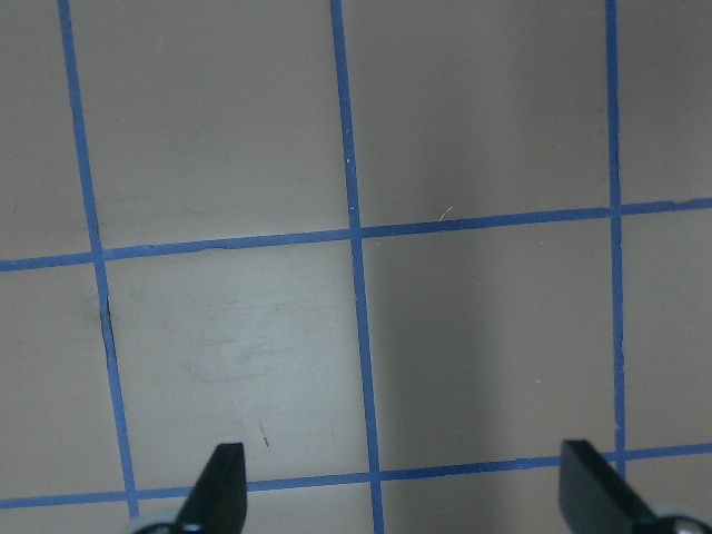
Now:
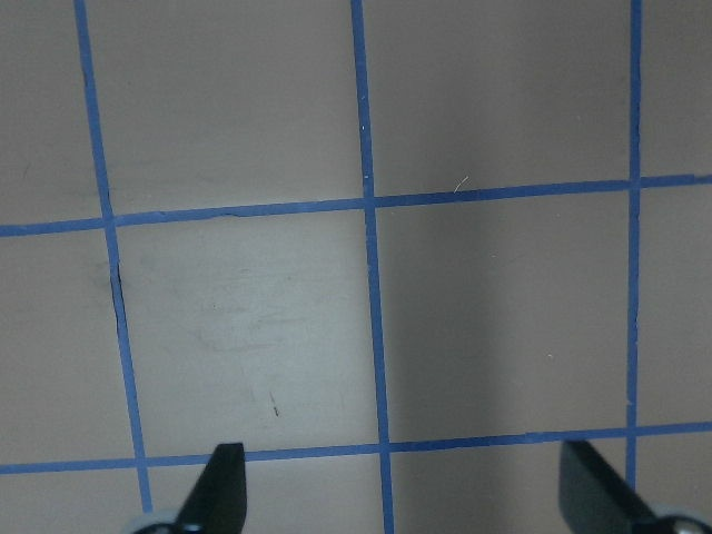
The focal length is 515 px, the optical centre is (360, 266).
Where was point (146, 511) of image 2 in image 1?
out of view
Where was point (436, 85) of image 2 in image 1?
[419, 118]
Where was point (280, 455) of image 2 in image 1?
[271, 486]
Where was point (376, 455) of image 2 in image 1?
[367, 484]
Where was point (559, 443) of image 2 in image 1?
[549, 468]
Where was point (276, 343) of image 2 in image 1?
[265, 373]
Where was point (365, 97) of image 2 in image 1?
[349, 131]
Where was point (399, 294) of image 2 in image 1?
[387, 323]
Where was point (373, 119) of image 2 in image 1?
[357, 152]
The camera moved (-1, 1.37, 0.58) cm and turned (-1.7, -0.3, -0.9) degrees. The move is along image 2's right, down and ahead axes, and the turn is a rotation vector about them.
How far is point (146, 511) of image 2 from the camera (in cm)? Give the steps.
Same point in image 1: out of view, so can't triangulate
Estimated depth ≈ 51.5 cm
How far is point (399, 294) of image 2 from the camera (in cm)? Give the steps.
Same point in image 1: (387, 323)
Lens distortion: small
Without the rotation = (387, 323) rotated by (1.7, 0.3, 0.9) degrees = (389, 308)
Parallax in y = 308 - 294 = 14 px
Pixels from centre = 308 - 266 = 42 px
Depth = (focal length * move down - pixels from centre * move ahead) / parallax = (515 * 1.37 - 42 * 0.58) / 14 = (705.55 - 24.36) / 14 = 681.19 / 14 = 48.7 cm
